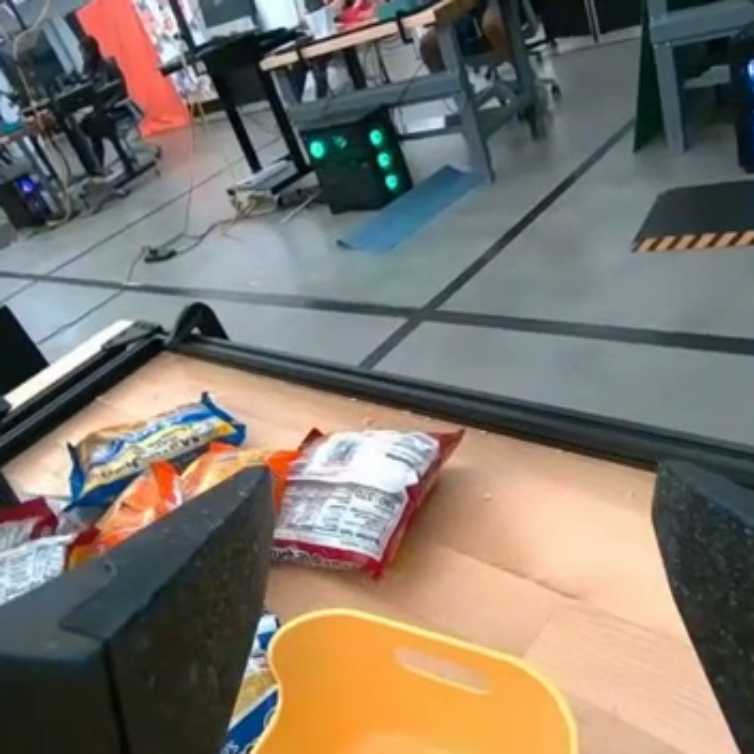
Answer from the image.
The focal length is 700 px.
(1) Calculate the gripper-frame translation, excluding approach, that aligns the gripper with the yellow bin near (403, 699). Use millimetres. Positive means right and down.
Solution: (-8, 169)
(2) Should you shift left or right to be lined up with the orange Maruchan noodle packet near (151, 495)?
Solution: left
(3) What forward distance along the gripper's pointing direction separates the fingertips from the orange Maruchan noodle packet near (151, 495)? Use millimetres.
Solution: 290
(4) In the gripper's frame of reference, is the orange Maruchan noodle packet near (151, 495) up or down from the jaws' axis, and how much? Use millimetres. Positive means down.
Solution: 165
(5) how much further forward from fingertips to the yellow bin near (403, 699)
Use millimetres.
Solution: 129
